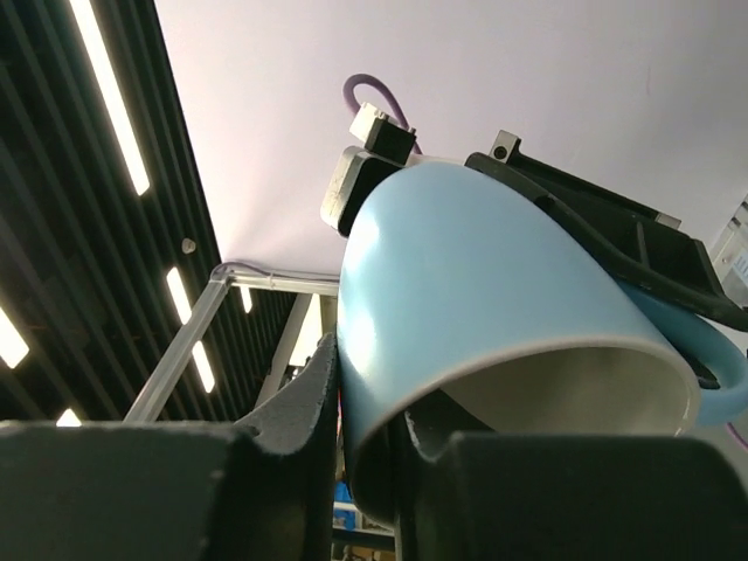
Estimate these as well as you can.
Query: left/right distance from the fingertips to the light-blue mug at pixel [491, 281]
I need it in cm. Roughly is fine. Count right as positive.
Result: +3
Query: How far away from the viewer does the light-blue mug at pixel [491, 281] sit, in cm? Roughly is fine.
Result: 11
